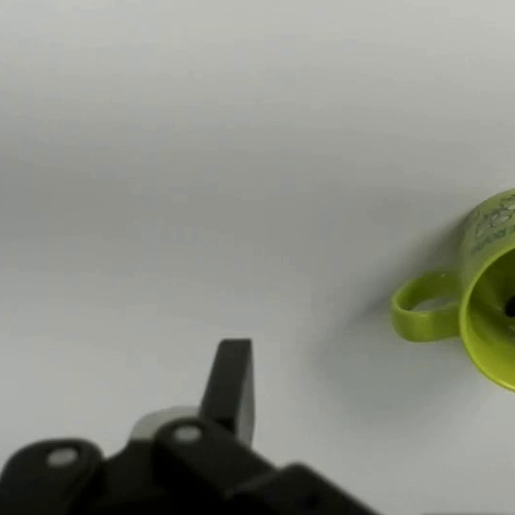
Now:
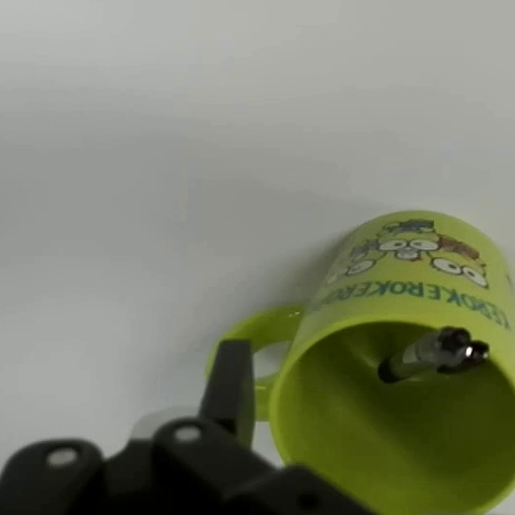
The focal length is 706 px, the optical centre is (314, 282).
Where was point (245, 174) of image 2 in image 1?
[390, 179]
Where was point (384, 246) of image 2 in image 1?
[511, 208]
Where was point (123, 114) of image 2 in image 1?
[297, 148]
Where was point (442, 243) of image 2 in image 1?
out of view
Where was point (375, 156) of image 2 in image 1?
[486, 152]
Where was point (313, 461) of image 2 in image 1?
[488, 361]
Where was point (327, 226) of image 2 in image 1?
[454, 209]
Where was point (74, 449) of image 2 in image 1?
on the gripper
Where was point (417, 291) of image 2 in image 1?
out of view
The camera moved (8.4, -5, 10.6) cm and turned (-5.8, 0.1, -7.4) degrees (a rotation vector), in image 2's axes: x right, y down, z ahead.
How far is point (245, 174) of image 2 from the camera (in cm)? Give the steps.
Same point in image 1: (390, 179)
Lens distortion: small
Without the rotation = (390, 179) rotated by (5.8, -0.1, 7.4) degrees = (408, 116)
Disparity in x = 408 - 245 = 163 px
Pixels from centre = 408 - 314 = 94 px
Depth = (focal length * move right - pixels from centre * move ahead) / disparity = (706 * 8.4 - 94 * 10.6) / 163 = (5930.4 - 996.4) / 163 = 4934 / 163 = 30.3 cm
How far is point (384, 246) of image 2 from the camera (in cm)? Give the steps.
Same point in image 1: (511, 208)
Lens distortion: small
Without the rotation = (511, 208) rotated by (5.8, -0.1, 7.4) degrees = (525, 161)
Disparity in x = 525 - 384 = 141 px
Pixels from centre = 525 - 314 = 211 px
Depth = (focal length * move right - pixels from centre * move ahead) / disparity = (706 * 8.4 - 211 * 10.6) / 141 = (5930.4 - 2236.6) / 141 = 3693.8 / 141 = 26.2 cm
